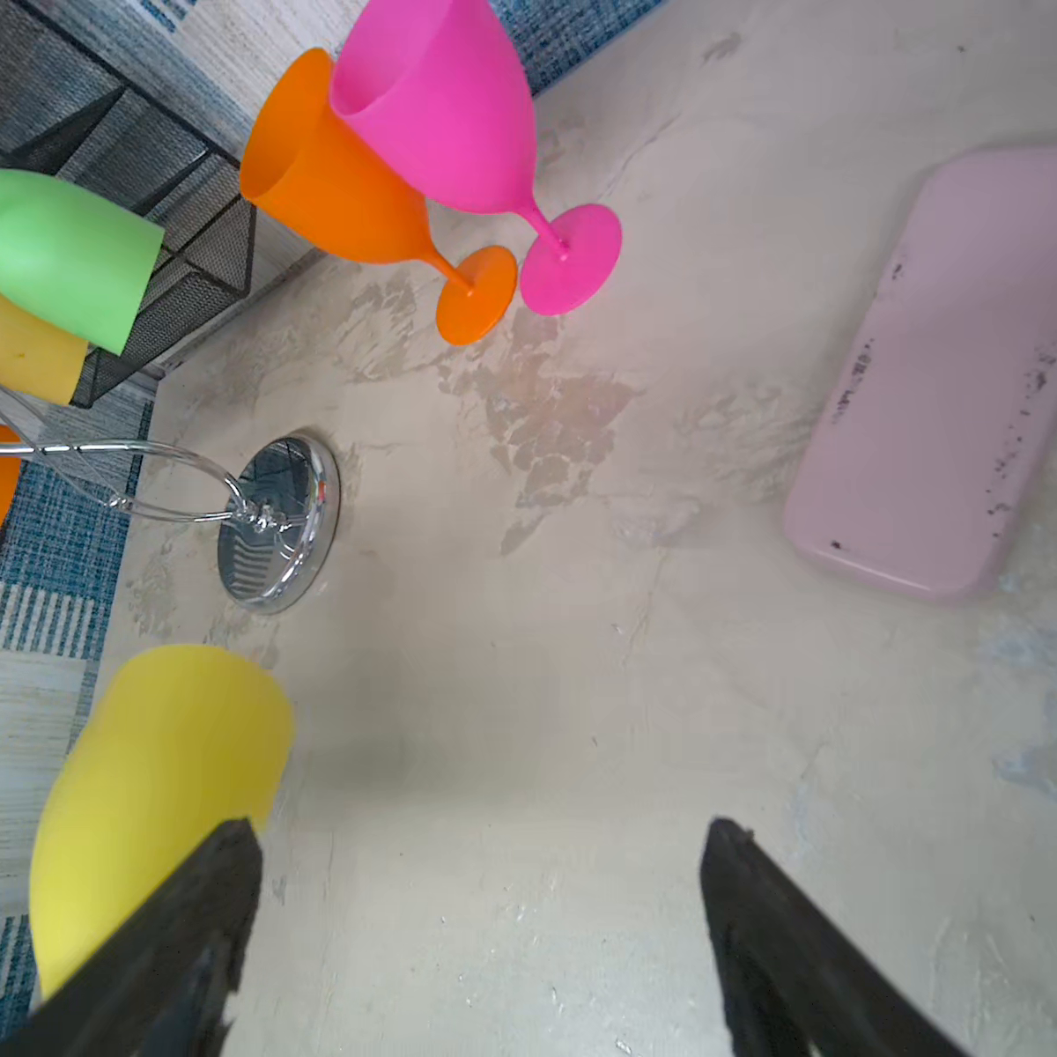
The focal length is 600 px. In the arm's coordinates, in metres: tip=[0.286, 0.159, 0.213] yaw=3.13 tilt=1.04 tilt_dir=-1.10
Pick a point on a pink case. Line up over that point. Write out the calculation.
Pink case: pixel (966, 367)
Going straight down, the gripper lands at: (785, 824)
Error right in the picture ≈ 0.096 m
Error up in the picture ≈ 0.147 m
Picture right, in the arm's axes = (cos(yaw), sin(yaw)) = (cos(3.13), sin(3.13)) = (-1.000, 0.012)
Picture up, in the arm's axes = (-sin(yaw), cos(yaw)) = (-0.012, -1.000)
Move = error right · picture right + error up · picture up = 0.096 · (-1.000, 0.012) + 0.147 · (-0.012, -1.000) = (-0.098, -0.146) m
Target = tip + move = (0.286, 0.159) + (-0.098, -0.146) = (0.188, 0.013) m
Length of the move = √((-0.098)² + (-0.146)²) = 0.176 m
Lined up to begin with (within 0.02 m)? 0.176 ≥ 0.02, so no
